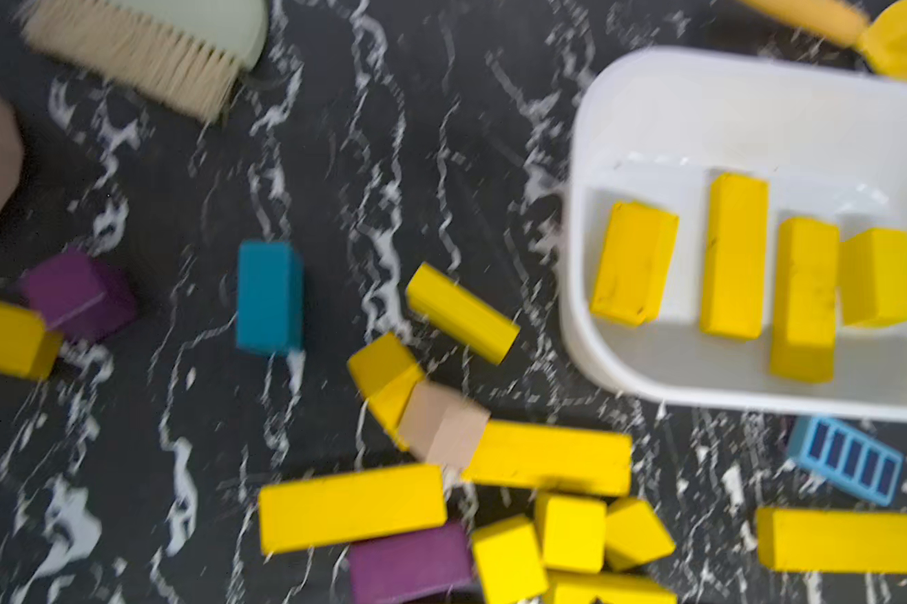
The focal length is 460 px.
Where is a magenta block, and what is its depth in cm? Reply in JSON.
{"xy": [404, 567], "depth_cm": 22.8}
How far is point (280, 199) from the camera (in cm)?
26.4
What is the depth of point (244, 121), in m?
0.269
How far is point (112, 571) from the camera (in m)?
0.229
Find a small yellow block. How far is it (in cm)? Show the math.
Pixel: (638, 237)
Endpoints: (621, 322), (648, 206)
Span in the image = √((648 − 621)² + (322 − 206)²) = 119 px
True span ≈ 6.3 cm
Depth = focal length × true span ÷ span in the image = 460 × 6.3 ÷ 119 = 24.4 cm
